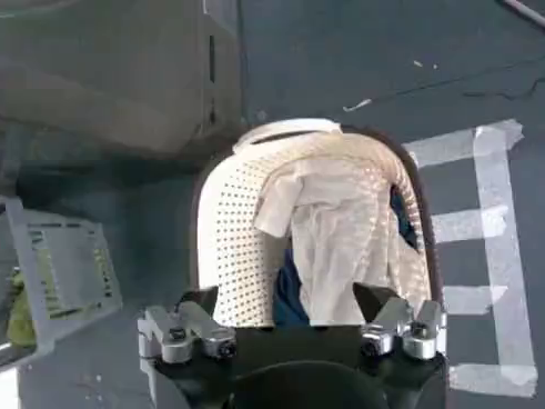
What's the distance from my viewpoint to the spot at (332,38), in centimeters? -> 57.6 centimeters.
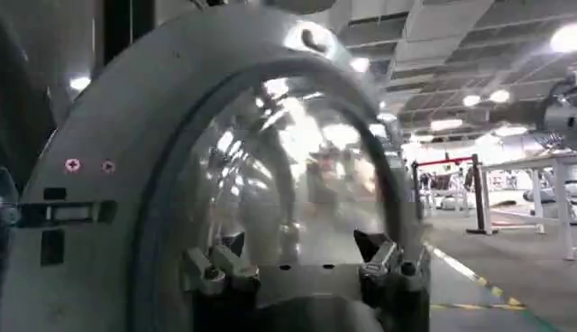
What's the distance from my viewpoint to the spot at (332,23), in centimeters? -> 511.3 centimeters.
